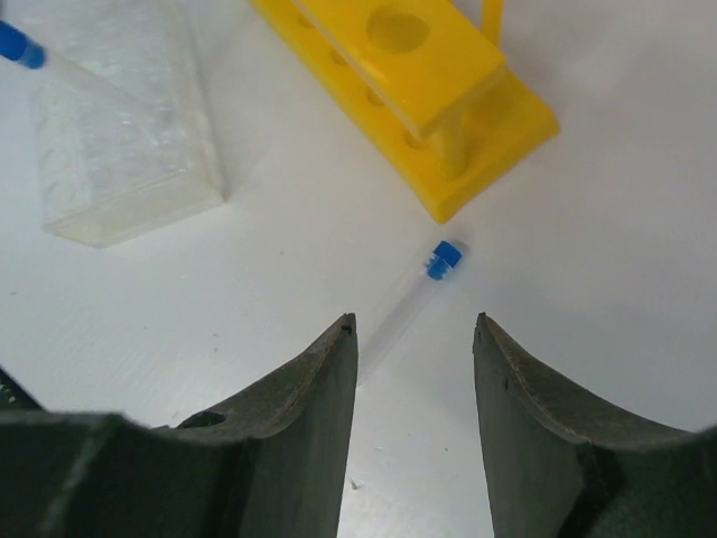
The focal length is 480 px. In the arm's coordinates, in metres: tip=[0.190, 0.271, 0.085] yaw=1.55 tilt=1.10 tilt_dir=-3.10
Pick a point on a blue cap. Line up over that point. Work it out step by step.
Blue cap: at (445, 260)
Spot straight below the gripper: (437, 339)
Offset right in the picture ≈ 0.005 m
Offset up in the picture ≈ 0.036 m
Picture right, in the arm's axes = (cos(yaw), sin(yaw)) = (cos(1.55), sin(1.55)) = (0.021, 1.000)
Picture up, in the arm's axes = (-sin(yaw), cos(yaw)) = (-1.000, 0.021)
Move = offset right · picture right + offset up · picture up = 0.005 · (0.021, 1.000) + 0.036 · (-1.000, 0.021) = (-0.036, 0.006) m
Goal = tip + move = (0.190, 0.271) + (-0.036, 0.006) = (0.154, 0.277) m
Length of the move = √((-0.036)² + 0.006²) = 0.036 m
Lined up before the move (within 0.02 m)? 0.036 ≥ 0.02, so no
